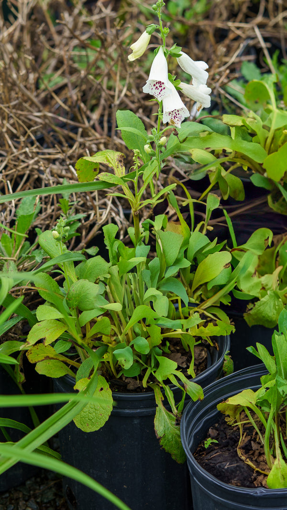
the yellowing leaf near <93, 409> width: 39 millimeters
the pot rim near <151, 394> estimated length: 148 millimeters
the yellowing leaf near <93, 409> vs the green leaf near <226, 145> farther: the green leaf
the rosette of leaves near <115, 324> range from camera: 717 millimeters
